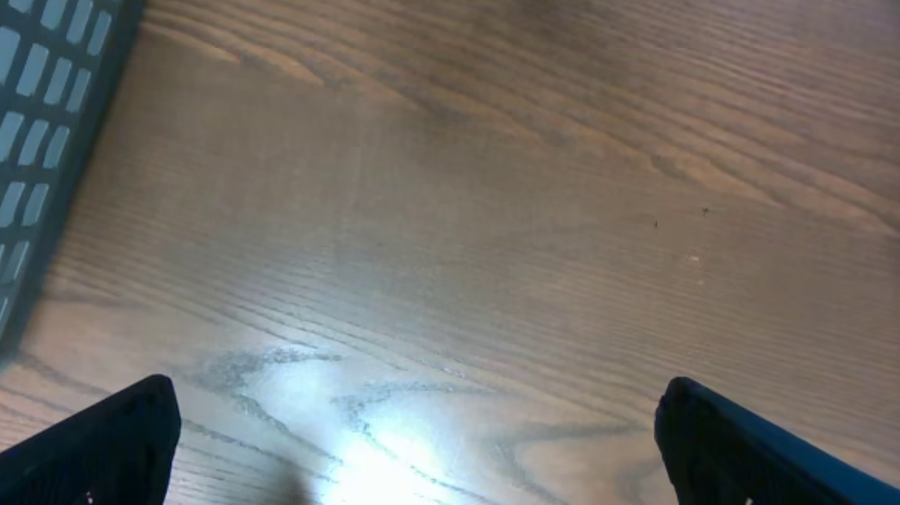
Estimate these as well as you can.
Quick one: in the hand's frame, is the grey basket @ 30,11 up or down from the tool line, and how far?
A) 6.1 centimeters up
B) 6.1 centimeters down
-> A
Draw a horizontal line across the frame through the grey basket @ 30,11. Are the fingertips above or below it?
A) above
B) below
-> B
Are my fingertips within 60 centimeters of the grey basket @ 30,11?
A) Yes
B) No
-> A
